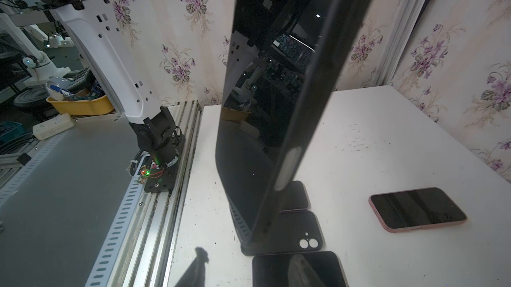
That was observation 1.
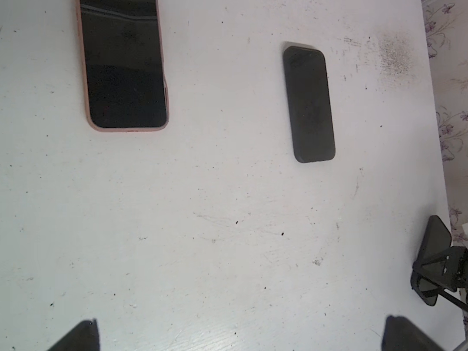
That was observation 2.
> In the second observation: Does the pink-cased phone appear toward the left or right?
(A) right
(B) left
B
